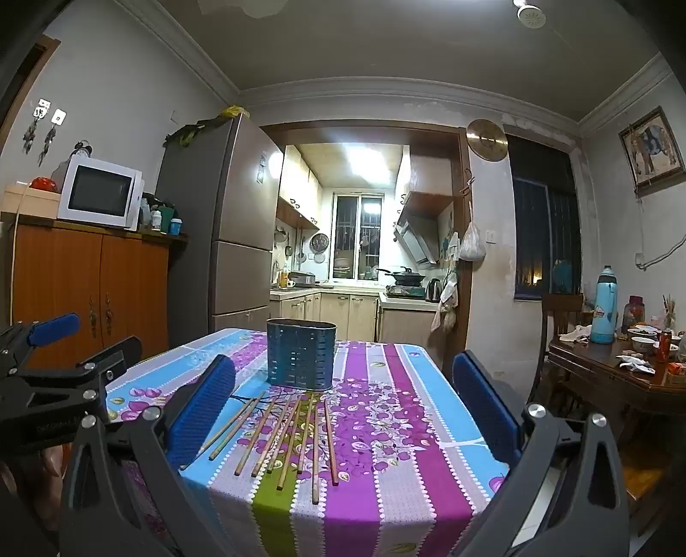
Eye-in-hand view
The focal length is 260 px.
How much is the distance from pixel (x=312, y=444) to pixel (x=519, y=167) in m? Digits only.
2.28
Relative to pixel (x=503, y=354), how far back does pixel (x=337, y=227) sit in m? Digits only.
2.45
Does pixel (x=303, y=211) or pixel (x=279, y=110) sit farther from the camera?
pixel (x=303, y=211)
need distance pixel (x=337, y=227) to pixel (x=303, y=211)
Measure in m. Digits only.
1.09
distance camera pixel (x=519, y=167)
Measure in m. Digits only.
1.63
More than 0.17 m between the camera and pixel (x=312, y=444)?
Yes.
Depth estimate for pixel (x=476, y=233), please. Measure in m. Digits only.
1.55
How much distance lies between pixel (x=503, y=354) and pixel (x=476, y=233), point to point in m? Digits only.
0.87
